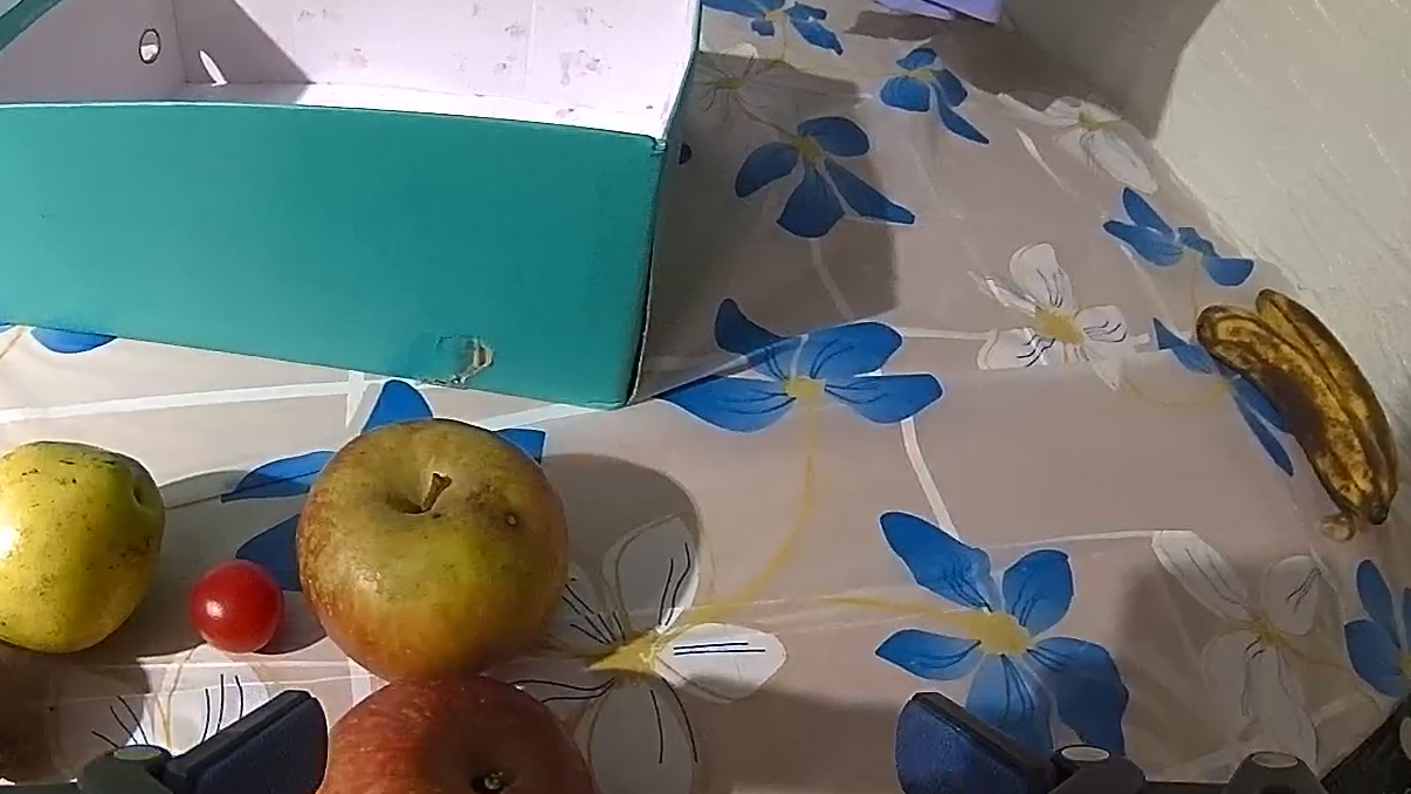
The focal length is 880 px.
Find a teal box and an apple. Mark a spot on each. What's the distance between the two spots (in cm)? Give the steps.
Teal box: at (378, 138), depth ≈ 22.0 cm
Apple: at (431, 529), depth ≈ 20.1 cm
Difference in the image plane ≈ 10.7 cm
Depth difference = 22.0 - 20.1 = 1.9 cm
Distance = sqrt(difference in the image plane^2 + depth difference^2) = sqrt(10.7^2 + 1.9^2) = 10.9 cm
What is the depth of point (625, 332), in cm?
27.2
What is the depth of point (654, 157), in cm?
21.9
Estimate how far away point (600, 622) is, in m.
0.256
